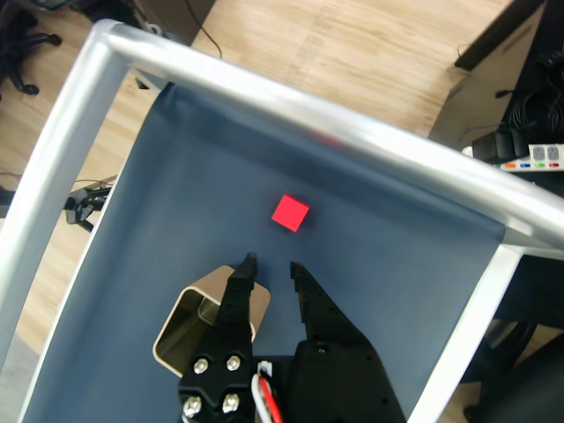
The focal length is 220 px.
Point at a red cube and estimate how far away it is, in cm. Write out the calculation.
Location: (291, 211)
Opposite edges: (277, 205), (303, 219)
Span in the image = sqrt((303 - 277)**2 + (219 - 205)**2) = 30 px
Real span ~ 2.9 cm
Depth = focal length * real span / span in the image = 220 * 2.9 / 30 = 21.3 cm
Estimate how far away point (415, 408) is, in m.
0.215
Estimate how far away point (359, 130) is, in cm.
15.2
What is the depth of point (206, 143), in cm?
25.5
